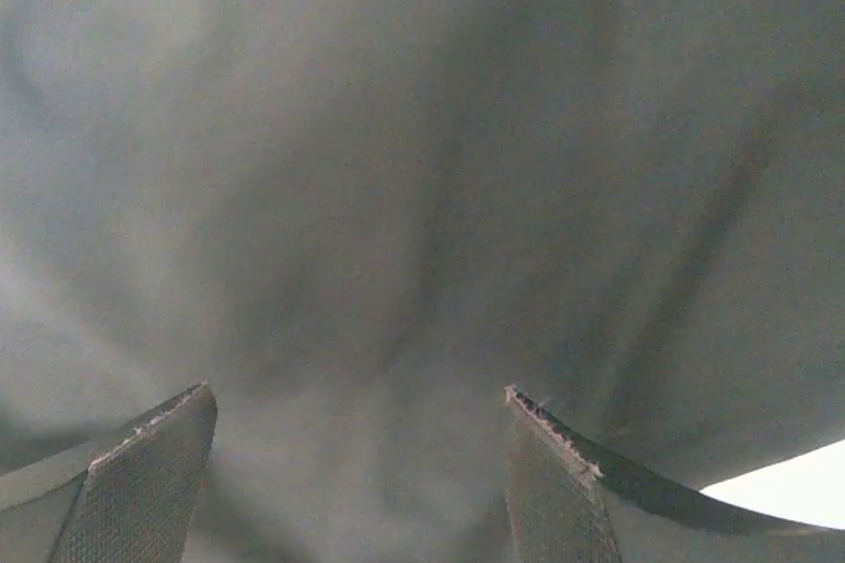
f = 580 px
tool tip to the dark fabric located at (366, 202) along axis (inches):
2.7
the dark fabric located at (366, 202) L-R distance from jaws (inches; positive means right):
0.1
